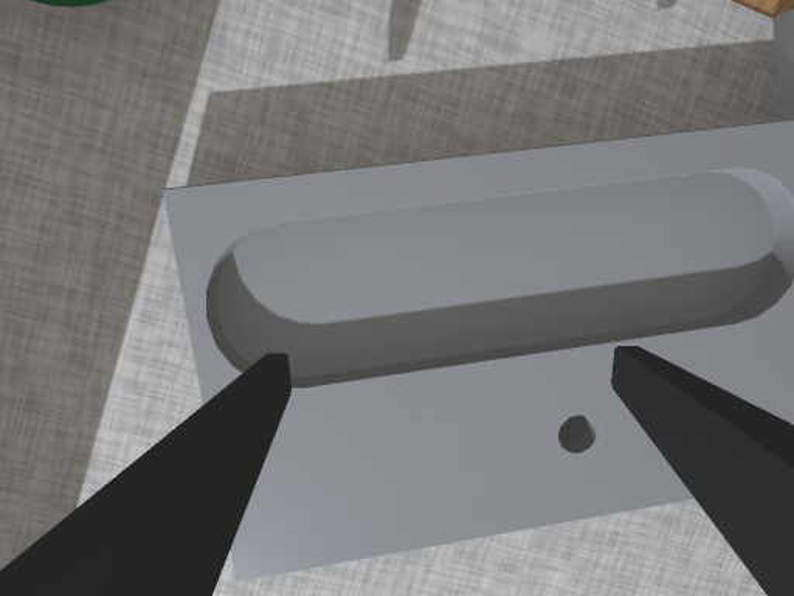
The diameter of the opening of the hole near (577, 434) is 14 millimeters.
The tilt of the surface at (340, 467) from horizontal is 0°.
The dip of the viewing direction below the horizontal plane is 80°.
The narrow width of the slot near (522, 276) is 54 millimeters.
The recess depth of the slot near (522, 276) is 12 millimeters.
